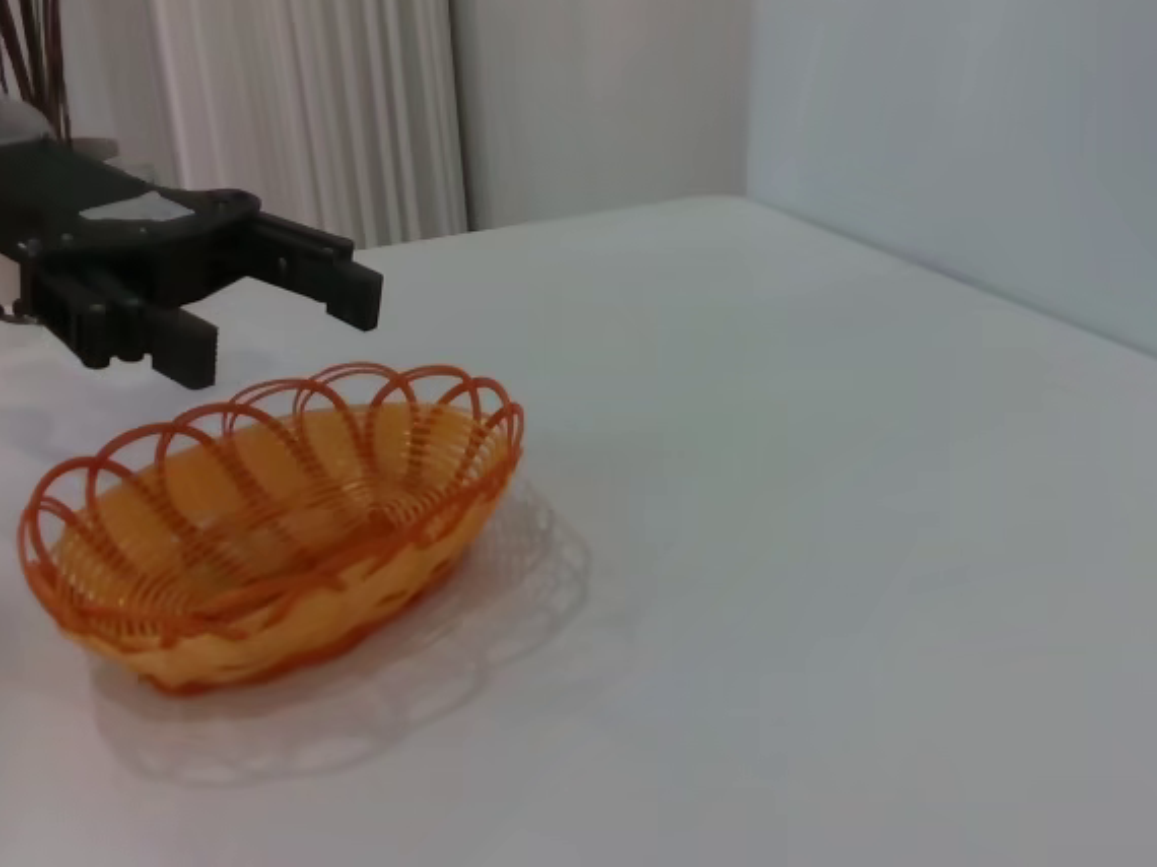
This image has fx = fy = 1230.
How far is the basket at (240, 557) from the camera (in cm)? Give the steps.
True span ≈ 16.5 cm
Edges: (48, 609), (520, 441)
Span in the image = √((520 - 48)² + (609 - 441)²) = 501 px
Depth = focal length · true span / span in the image = 1230 · 16.5 / 501 = 40.5 cm
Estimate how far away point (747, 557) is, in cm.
44.5
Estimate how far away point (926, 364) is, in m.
0.597
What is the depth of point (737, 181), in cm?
98.5
